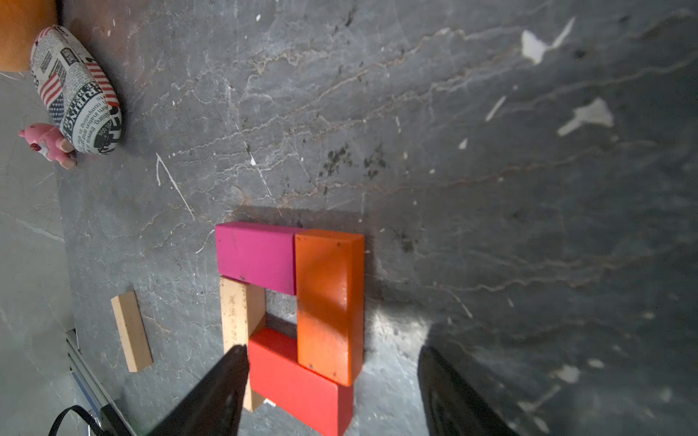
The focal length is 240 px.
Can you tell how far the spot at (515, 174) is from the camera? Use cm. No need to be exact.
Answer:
8 centimetres.
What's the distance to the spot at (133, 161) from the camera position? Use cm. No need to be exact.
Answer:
22 centimetres.
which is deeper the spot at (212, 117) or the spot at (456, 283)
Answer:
The spot at (212, 117).
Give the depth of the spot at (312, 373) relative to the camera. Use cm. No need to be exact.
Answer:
11 centimetres.
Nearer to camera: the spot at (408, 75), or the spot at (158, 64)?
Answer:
The spot at (408, 75).
